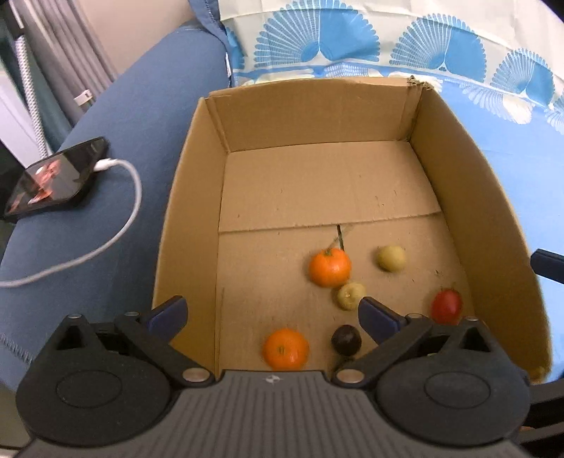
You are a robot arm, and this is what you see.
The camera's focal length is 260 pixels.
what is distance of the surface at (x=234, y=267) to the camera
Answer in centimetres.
It's roughly 27.6 cm from the lens.
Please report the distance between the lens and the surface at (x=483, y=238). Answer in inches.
About 7.6 in.
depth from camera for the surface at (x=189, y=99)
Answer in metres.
Its depth is about 0.313 m.
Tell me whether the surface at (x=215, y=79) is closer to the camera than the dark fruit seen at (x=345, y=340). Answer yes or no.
no
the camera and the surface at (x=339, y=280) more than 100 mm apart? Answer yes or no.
yes
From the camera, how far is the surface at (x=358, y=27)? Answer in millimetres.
Close to 396 mm.
